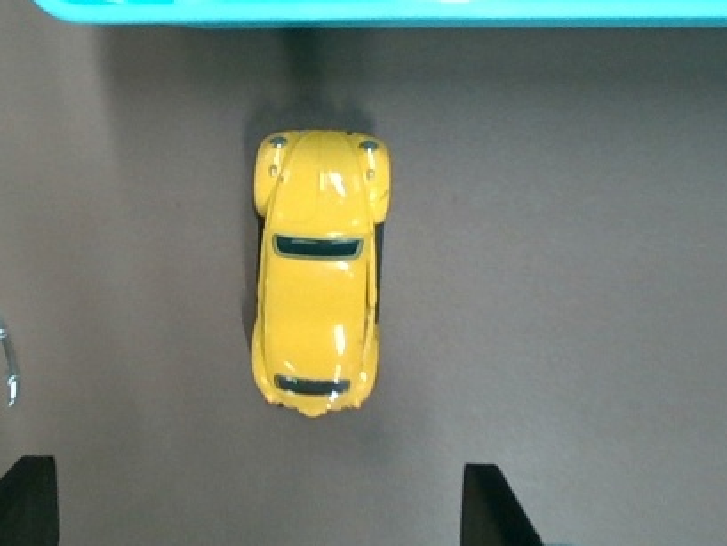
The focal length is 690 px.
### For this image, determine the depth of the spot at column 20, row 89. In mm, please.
Approx. 244mm.

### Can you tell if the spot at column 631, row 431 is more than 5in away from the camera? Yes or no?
Yes.

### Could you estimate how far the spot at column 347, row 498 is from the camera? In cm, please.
Approx. 29.0cm.

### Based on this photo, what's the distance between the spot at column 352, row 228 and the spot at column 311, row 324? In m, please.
Approx. 0.036m.

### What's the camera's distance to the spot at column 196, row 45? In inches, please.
Approx. 9.6in.

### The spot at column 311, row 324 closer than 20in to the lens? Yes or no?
Yes.

